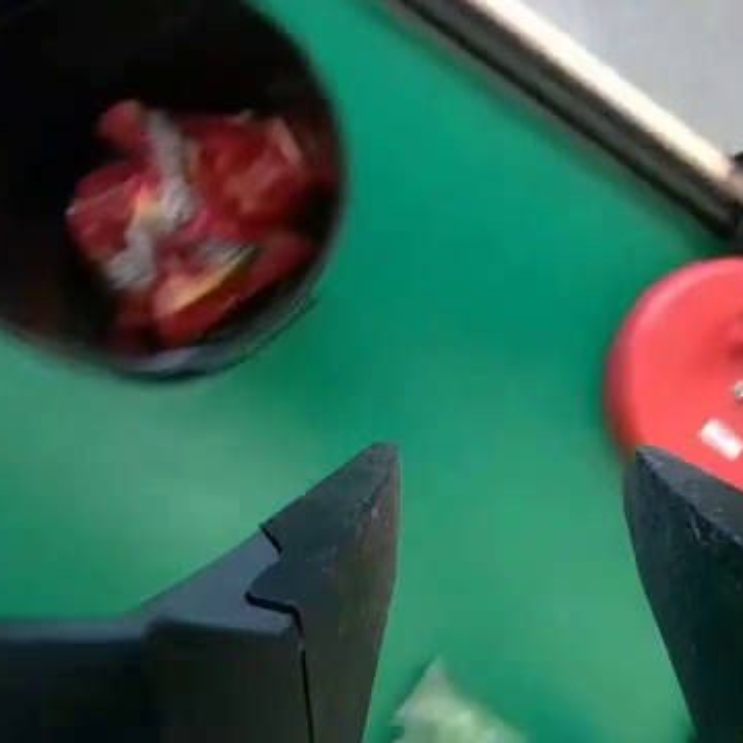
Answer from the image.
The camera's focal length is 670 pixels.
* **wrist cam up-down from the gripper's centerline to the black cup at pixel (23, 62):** 0.075 metres up
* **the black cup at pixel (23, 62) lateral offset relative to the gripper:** 0.177 metres to the left
